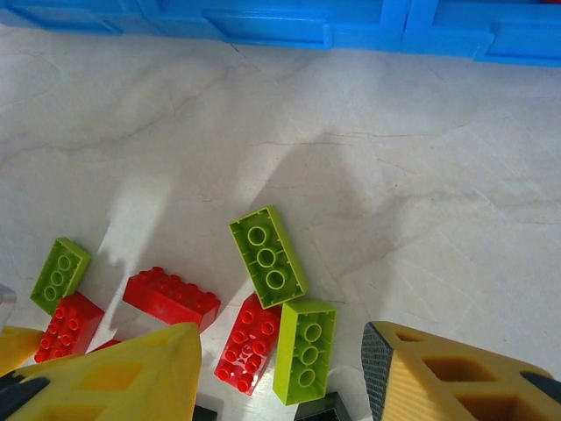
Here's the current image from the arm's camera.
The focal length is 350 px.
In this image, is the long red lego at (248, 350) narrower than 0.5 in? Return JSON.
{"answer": false}

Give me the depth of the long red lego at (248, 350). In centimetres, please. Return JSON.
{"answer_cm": 24}

